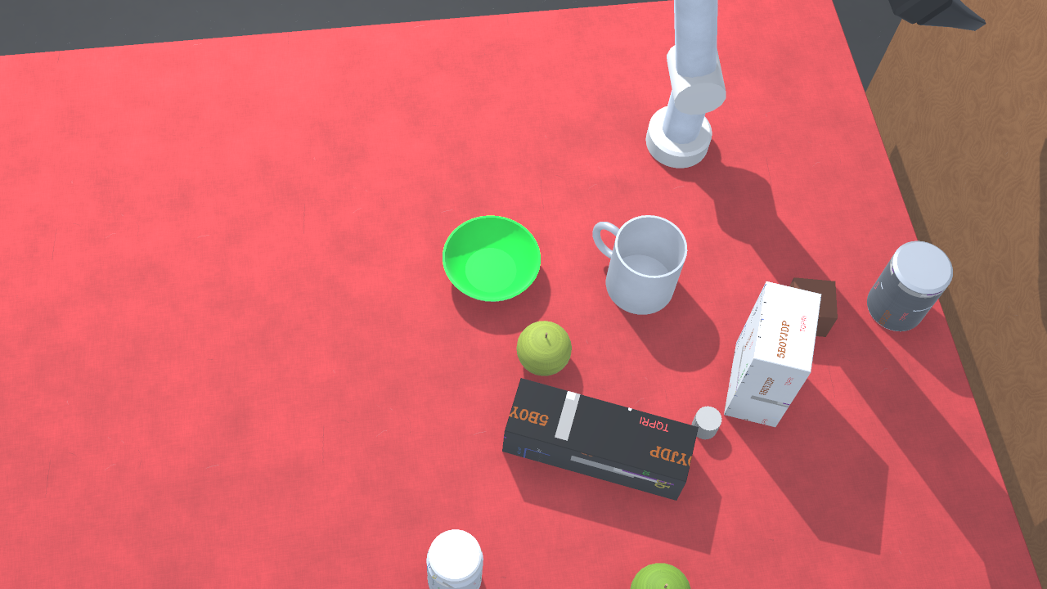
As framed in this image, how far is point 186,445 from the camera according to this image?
55.79 inches

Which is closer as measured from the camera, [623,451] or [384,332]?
[623,451]

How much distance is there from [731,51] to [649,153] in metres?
0.223

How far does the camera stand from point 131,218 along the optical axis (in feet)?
5.109

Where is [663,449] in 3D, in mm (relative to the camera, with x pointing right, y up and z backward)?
(160, -177, -1377)

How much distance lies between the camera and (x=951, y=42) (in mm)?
1780

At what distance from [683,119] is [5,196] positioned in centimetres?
88.7

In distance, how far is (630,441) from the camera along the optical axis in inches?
54.30

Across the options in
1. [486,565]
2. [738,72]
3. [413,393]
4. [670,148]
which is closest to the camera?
[486,565]

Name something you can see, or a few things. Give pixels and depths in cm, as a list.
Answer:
- cap (707, 422): 143.6 cm
- can (909, 285): 145.0 cm

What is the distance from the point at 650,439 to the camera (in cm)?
138.2

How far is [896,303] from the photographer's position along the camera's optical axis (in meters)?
1.488

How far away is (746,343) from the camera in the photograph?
4.668 ft

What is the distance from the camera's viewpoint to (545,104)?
168.1 centimetres

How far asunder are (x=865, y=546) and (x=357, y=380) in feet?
2.075

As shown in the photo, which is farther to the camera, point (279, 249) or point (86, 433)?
point (279, 249)

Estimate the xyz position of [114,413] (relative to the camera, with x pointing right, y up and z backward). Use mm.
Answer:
(-485, -141, -1431)

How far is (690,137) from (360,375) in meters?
0.541
